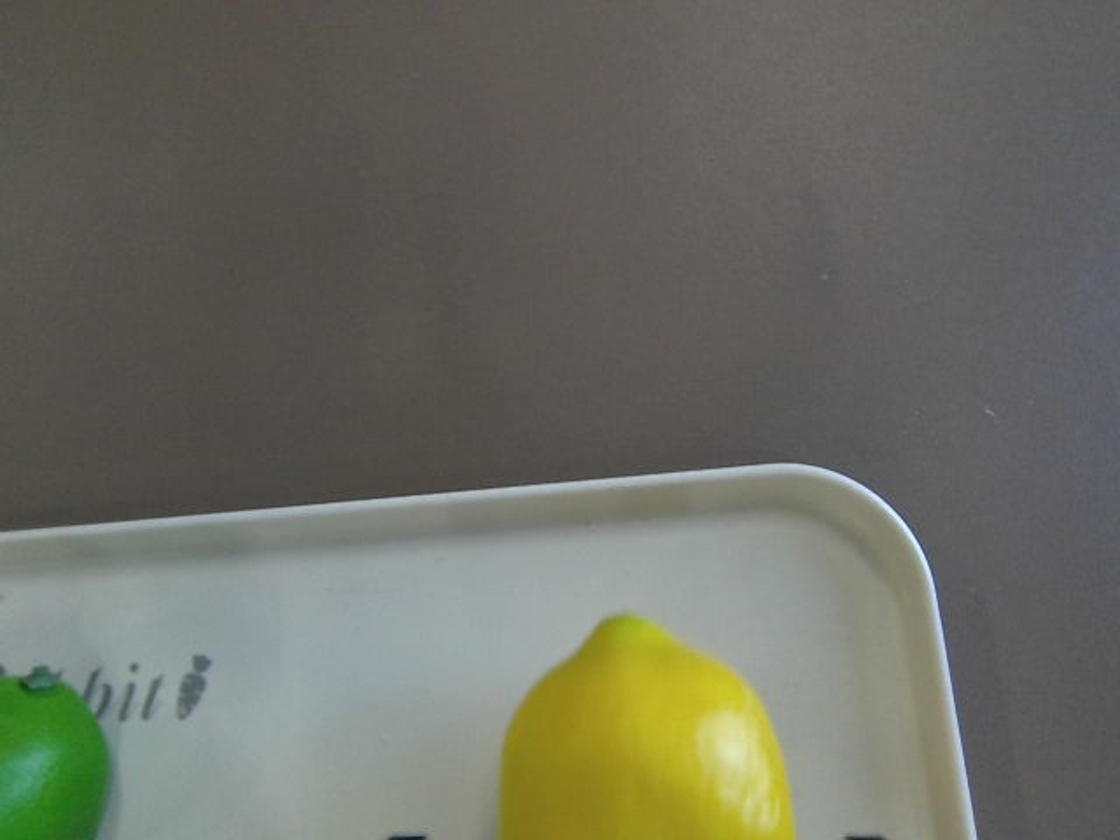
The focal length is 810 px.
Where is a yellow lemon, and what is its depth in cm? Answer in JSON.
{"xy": [639, 742], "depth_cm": 16.3}
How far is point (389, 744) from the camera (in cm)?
20.9
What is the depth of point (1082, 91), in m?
0.230
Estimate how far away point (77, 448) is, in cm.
24.1
